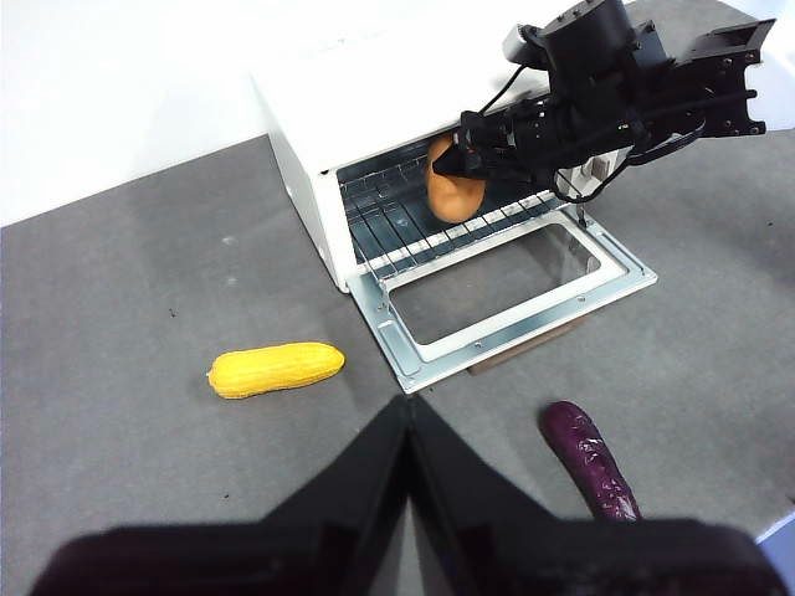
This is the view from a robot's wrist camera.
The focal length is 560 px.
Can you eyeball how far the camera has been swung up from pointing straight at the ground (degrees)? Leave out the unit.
38

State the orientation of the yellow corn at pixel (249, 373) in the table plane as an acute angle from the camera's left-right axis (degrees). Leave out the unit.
8

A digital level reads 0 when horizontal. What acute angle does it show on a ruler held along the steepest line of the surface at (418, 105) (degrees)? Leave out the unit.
1

